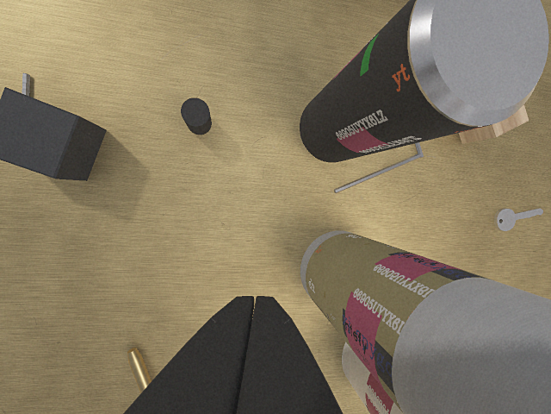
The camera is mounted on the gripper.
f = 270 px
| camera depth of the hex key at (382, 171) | 0.224 metres. |
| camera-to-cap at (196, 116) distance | 0.171 metres. |
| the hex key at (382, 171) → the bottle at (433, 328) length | 0.156 metres. |
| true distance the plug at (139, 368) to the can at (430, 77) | 0.239 metres. |
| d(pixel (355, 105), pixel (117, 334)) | 0.218 metres. |
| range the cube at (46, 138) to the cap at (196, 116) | 0.081 metres. |
